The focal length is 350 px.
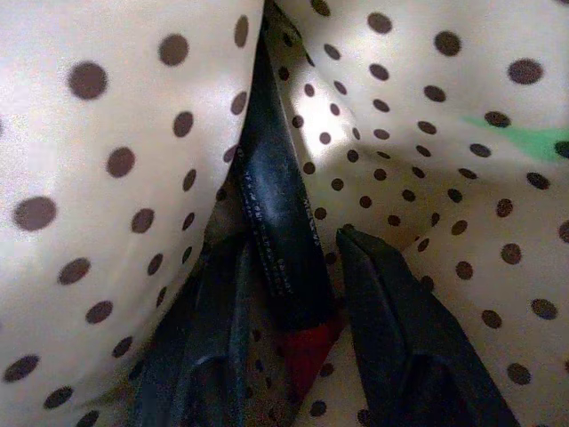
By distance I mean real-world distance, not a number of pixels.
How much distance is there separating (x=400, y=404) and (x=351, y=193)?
0.063 m

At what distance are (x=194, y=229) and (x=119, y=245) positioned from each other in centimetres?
2.2

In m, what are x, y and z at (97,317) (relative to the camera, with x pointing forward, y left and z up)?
(0.062, 0.033, -0.018)

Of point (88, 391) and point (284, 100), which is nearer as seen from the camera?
point (88, 391)

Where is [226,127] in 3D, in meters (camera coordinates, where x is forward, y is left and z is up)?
(0.071, 0.011, 0.017)

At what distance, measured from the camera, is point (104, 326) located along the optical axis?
0.064m

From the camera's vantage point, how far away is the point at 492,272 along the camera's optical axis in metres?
0.079

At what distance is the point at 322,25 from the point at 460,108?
0.109ft

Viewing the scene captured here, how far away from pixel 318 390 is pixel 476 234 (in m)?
0.057

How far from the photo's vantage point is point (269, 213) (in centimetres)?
9.9

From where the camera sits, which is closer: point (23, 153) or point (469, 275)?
point (23, 153)

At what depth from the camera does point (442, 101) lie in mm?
71

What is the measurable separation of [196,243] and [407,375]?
53 mm

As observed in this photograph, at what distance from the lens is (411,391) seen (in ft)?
0.206

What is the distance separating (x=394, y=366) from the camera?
2.50 inches

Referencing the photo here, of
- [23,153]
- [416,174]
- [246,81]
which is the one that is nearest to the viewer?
[23,153]

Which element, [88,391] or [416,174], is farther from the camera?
[416,174]

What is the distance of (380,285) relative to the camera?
72 mm

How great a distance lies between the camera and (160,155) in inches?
2.34

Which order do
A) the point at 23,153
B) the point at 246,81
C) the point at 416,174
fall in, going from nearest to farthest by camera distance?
the point at 23,153, the point at 246,81, the point at 416,174

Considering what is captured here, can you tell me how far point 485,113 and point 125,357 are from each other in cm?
8.7

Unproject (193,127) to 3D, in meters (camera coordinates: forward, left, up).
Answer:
(0.063, 0.016, 0.016)

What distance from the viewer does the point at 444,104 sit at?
71 mm
